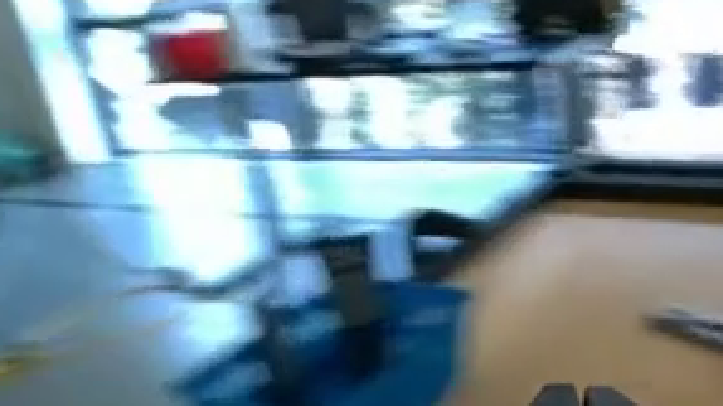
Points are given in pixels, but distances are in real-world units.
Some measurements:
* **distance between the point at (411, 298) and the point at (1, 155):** 15.2 feet
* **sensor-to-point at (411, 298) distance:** 1.7 feet
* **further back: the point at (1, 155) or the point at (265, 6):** the point at (1, 155)
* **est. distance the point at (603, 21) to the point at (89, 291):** 7.1 feet
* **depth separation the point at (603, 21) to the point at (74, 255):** 5.0 feet
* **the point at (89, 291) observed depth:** 10.8 feet
